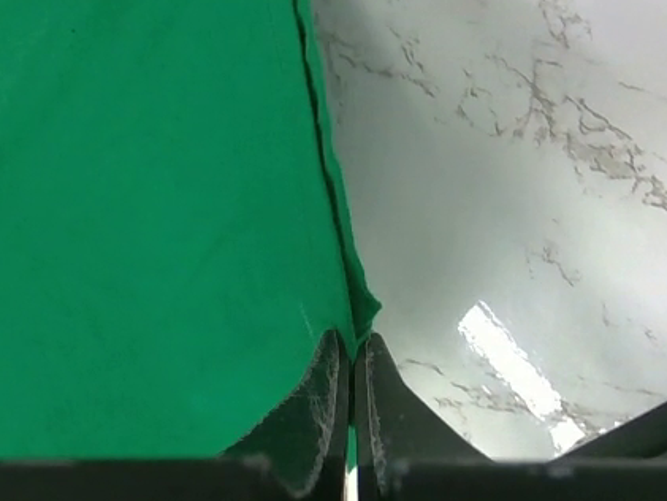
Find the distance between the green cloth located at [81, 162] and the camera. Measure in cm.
Approximately 32.2 centimetres.
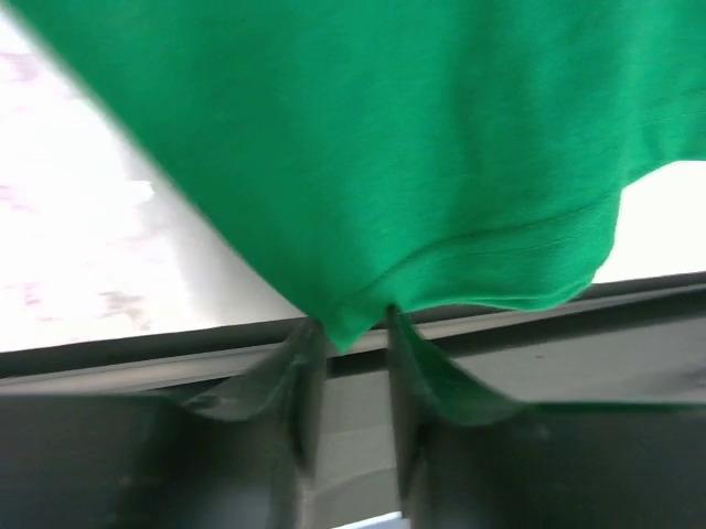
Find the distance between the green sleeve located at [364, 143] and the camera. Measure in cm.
Approximately 10.7 centimetres.
